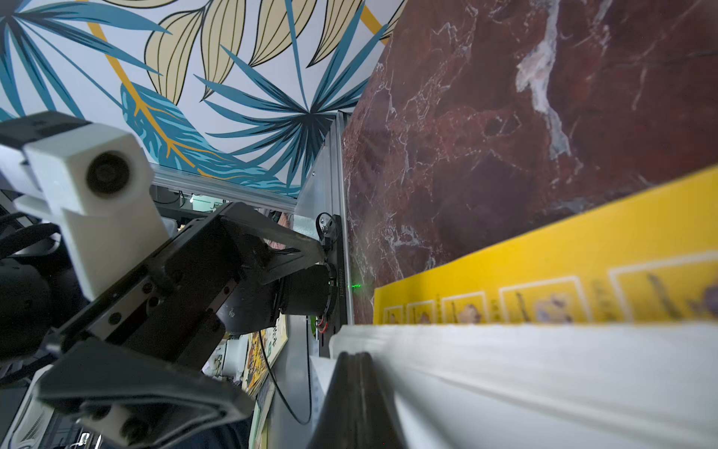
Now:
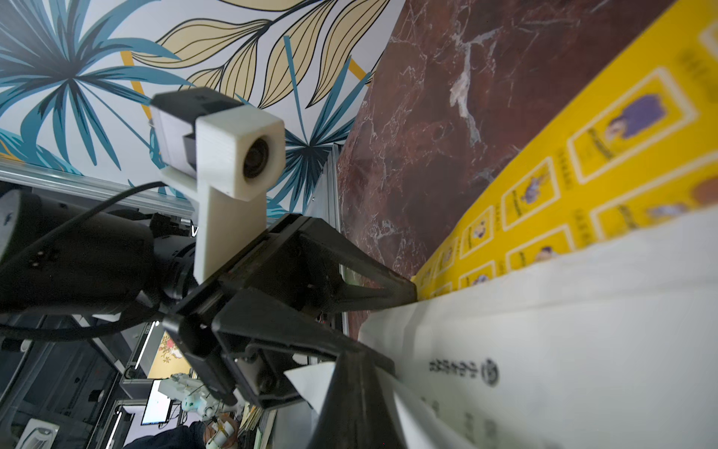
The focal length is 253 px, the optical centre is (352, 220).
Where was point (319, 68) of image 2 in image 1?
[324, 16]
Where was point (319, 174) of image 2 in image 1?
[320, 146]
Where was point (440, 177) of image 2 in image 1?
[494, 191]
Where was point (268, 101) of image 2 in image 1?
[261, 57]
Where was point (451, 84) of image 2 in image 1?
[520, 57]
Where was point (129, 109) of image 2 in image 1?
[91, 59]
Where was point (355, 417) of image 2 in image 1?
on the gripper
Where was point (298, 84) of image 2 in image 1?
[298, 36]
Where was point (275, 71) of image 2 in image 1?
[269, 18]
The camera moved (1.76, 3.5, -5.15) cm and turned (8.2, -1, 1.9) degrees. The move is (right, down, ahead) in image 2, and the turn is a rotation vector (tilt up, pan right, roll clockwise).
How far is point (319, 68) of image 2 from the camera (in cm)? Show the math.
Match in image 1: (324, 16)
Lens distortion: small, but non-square pixels can throw off triangulation
Depth by eye ≈ 44.9 cm
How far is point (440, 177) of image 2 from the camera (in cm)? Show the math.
Match in image 1: (494, 191)
Lens distortion: small
With the camera's turn undone = (494, 191) rotated by (-8.2, 1, -1.9) degrees = (498, 222)
Parallax in x = 498 − 440 = 58 px
Pixels from centre = 498 − 352 = 146 px
Depth = (focal length × move right − pixels from centre × move ahead) / parallax = (253 × 1.76 − 146 × (-5.15)) / 58 = (445.28 − (-751.9)) / 58 = 1197.18 / 58 = 20.6 cm
